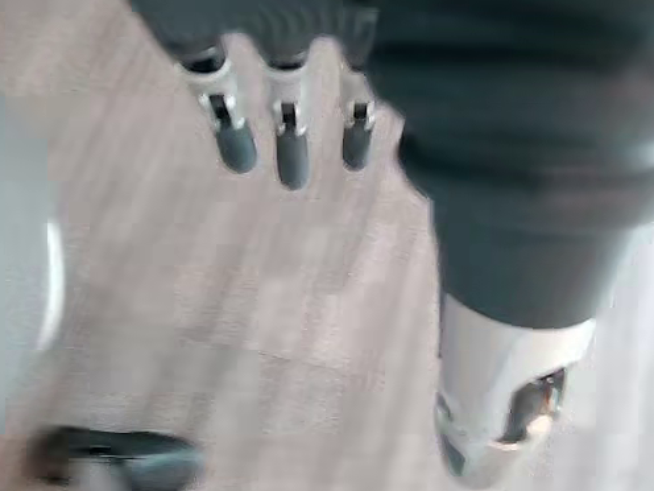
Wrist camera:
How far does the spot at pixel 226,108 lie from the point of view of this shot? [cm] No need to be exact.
17 cm
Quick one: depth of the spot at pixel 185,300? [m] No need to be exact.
0.58 m
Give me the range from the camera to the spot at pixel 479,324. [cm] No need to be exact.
8 cm
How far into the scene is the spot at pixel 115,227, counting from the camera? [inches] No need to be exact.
22 in
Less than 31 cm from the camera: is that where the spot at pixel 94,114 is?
no
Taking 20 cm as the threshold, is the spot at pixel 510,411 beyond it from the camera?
no
